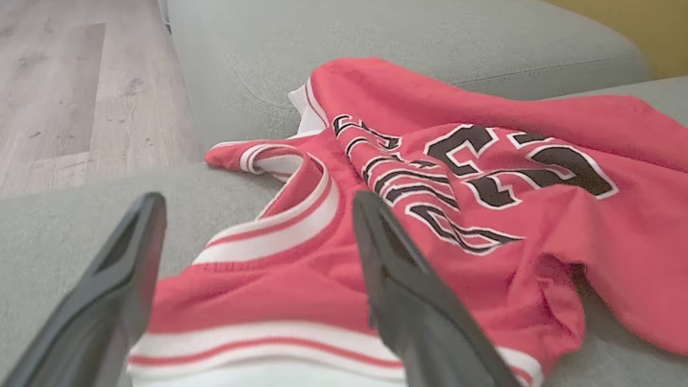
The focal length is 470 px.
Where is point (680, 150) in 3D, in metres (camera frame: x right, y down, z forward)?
(0.196, -0.026, 0.307)

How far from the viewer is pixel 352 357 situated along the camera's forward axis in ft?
0.62

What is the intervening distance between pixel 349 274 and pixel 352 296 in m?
0.01

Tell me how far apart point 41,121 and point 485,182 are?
1.25m

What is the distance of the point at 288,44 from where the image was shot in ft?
1.96

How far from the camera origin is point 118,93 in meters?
1.29

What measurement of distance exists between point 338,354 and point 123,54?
1.69m

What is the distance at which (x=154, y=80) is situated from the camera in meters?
1.38

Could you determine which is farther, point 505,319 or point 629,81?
point 629,81

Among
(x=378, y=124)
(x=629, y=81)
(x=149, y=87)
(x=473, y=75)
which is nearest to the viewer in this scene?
(x=378, y=124)

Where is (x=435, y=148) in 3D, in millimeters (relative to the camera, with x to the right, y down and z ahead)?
(61, -31, 333)

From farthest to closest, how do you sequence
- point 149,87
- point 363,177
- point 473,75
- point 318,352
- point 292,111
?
point 149,87, point 473,75, point 292,111, point 363,177, point 318,352

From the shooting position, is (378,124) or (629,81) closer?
(378,124)

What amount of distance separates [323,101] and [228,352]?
0.768 ft

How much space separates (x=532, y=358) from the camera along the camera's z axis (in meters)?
0.19

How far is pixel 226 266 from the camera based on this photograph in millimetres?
212

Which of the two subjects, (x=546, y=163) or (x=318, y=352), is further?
(x=546, y=163)

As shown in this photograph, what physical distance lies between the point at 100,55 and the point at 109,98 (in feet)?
1.39

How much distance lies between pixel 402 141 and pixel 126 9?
221.3 centimetres

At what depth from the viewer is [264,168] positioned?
0.31 meters

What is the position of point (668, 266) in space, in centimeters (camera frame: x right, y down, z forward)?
(14.1, 3.2, 23.2)

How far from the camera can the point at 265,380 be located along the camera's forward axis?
179mm

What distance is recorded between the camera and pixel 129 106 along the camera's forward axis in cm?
122.9
